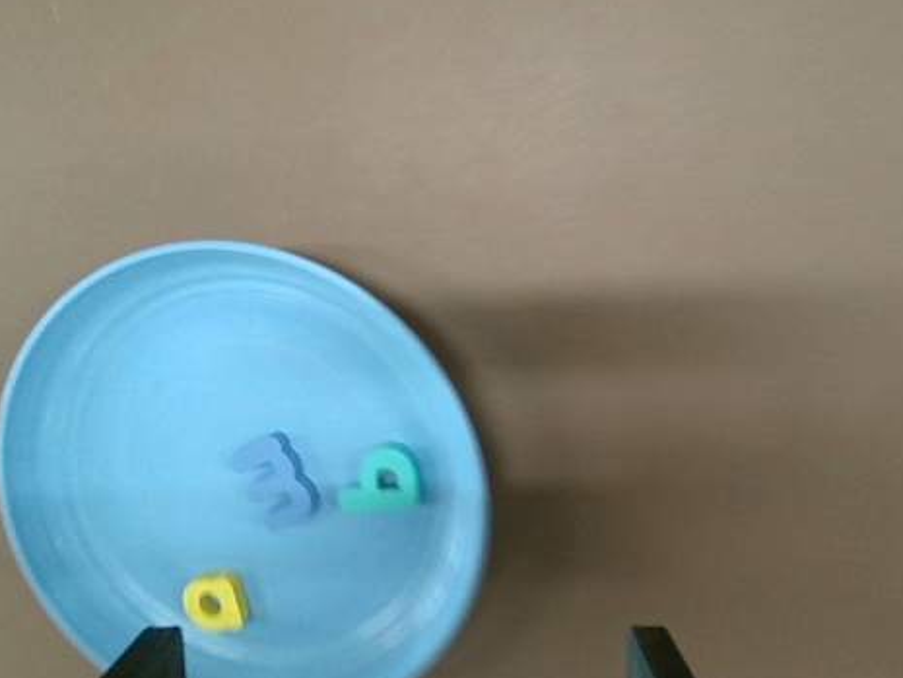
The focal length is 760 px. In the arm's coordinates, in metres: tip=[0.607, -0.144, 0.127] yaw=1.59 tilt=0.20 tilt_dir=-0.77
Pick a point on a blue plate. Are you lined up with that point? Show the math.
Blue plate: pixel (121, 389)
Where the gripper would land: (469, 463)
Gap right in the image ≈ -0.143 m
Gap up in the image ≈ 0.021 m
Image right, in the arm's axes = (cos(yaw), sin(yaw)) = (cos(1.59), sin(1.59)) = (-0.019, 1.000)
Image up, in the arm's axes = (-sin(yaw), cos(yaw)) = (-1.000, -0.019)
Move = gap right × image right + gap up × image up = -0.143 × (-0.019, 1.000) + 0.021 × (-1.000, -0.019) = (-0.018, -0.143) m
New position = tip + move = (0.607, -0.144) + (-0.018, -0.143) = (0.589, -0.287) m
Distance to move = √((-0.018)² + (-0.143)²) = 0.144 m
Lined up (within 0.02 m)? 0.144 ≥ 0.02, so no
